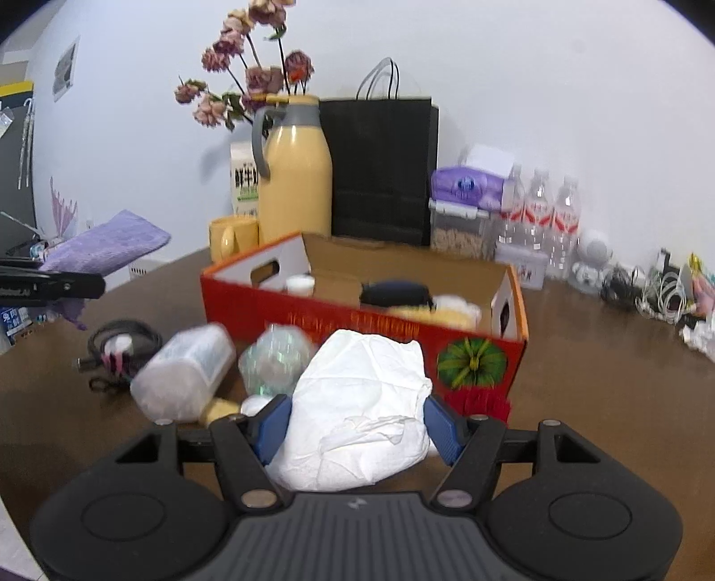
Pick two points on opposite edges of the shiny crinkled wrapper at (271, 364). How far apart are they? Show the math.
Actual size ≈ 6.5 cm
Opposite edges: (253, 396), (294, 326)
Size in the image = √((294 - 253)² + (396 - 326)²) = 81 px
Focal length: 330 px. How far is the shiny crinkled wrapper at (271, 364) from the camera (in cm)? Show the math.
Distance = focal length · actual size / size in the image = 330 · 6.5 / 81 = 26.5 cm
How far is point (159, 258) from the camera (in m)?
1.093
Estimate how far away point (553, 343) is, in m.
0.377
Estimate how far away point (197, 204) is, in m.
0.924
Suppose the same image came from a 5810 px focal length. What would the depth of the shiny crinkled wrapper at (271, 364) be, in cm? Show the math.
Distance = focal length · actual size / size in the image = 5810 · 6.5 / 81 = 466.2 cm
